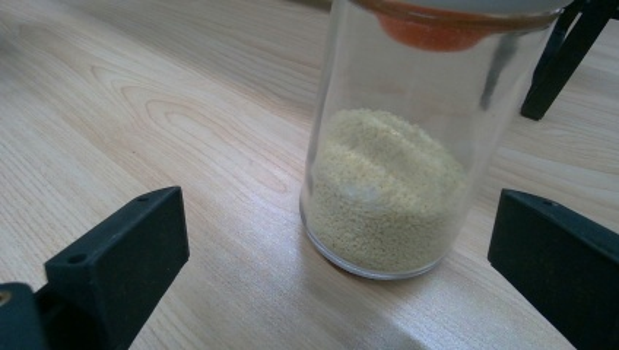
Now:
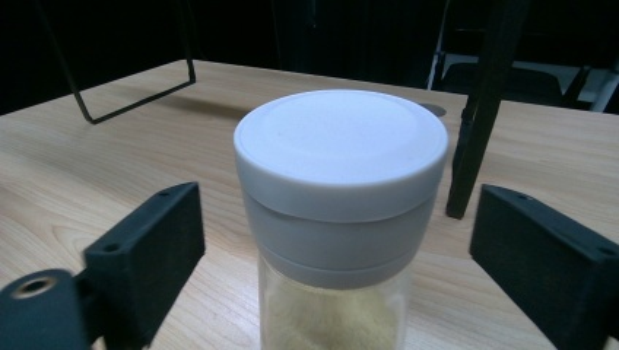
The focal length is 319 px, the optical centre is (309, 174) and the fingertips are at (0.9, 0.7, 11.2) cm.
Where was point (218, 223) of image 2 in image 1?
[260, 86]
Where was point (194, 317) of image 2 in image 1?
[229, 159]
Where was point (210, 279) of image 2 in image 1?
[249, 131]
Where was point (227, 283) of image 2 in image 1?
[265, 137]
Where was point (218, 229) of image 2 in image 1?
[260, 90]
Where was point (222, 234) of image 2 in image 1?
[264, 95]
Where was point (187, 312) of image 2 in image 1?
[221, 155]
